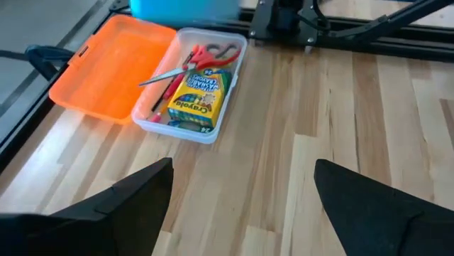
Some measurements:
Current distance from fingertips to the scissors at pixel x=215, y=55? approximately 34.8 centimetres
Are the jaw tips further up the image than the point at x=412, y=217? yes
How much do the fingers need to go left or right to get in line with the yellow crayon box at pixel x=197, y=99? left by 5.9 centimetres
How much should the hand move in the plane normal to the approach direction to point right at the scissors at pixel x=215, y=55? left by 3.6 centimetres, up by 4.0 centimetres
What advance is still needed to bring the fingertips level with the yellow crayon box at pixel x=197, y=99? approximately 25.6 centimetres
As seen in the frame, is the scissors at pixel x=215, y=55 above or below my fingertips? above
